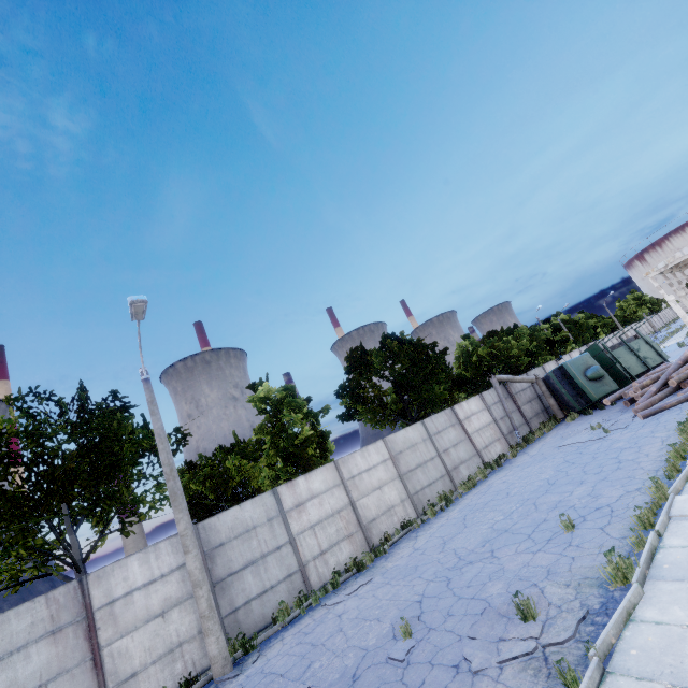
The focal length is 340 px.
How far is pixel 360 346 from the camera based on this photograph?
22906 mm

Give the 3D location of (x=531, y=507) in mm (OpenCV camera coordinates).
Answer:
(5794, 5063, 10625)

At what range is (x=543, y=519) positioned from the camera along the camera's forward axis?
9.43 meters

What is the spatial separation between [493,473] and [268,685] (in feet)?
43.7

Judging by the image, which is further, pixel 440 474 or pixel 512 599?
pixel 440 474

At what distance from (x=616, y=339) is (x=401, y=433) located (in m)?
65.6

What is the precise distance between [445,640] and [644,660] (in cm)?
319

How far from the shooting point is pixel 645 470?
9.55 metres

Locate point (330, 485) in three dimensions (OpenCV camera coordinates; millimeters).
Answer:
(-551, 5795, 14102)

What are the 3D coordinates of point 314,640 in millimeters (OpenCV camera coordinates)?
(-743, 7439, 8641)

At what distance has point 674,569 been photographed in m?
5.49

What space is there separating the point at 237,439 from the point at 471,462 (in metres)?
12.6

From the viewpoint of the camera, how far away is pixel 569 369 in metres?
21.5

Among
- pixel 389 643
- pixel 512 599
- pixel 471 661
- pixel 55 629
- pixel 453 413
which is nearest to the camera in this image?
pixel 471 661

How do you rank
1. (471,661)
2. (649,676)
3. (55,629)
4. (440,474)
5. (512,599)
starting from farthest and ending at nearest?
(440,474), (55,629), (512,599), (471,661), (649,676)

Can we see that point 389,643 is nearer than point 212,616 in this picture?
Yes

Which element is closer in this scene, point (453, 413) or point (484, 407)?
point (453, 413)

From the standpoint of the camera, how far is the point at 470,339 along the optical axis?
149ft

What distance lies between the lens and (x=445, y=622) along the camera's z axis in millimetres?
6859

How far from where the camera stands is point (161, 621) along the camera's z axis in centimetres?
974

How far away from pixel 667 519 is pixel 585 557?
68.1 inches

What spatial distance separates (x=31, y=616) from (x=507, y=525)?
1288cm

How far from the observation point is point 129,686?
8.89 m
